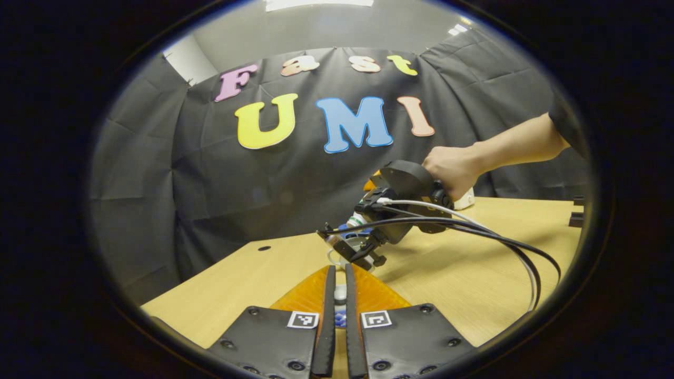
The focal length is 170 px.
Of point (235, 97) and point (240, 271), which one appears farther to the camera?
point (235, 97)

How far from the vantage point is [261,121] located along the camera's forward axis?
710mm

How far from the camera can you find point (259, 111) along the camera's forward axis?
0.71 m

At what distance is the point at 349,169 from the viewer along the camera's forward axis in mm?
794

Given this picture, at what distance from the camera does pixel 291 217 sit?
2.526ft

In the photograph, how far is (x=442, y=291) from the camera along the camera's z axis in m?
0.19

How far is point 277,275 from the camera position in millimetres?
377

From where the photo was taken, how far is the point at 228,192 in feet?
2.29

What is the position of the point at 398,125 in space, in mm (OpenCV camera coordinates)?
(315, -422, 819)

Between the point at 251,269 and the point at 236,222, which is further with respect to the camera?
the point at 236,222

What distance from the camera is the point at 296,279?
348 mm

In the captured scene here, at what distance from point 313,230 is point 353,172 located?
36.5 cm

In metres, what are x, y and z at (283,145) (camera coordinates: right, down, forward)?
(-0.268, -0.256, 0.735)

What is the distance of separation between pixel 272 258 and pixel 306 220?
303mm

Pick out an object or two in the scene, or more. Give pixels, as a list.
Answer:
- teapot (357,241)

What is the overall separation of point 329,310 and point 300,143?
78.0cm

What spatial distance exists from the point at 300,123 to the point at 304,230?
22.93 inches

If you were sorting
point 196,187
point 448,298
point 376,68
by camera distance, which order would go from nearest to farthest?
point 448,298 → point 196,187 → point 376,68
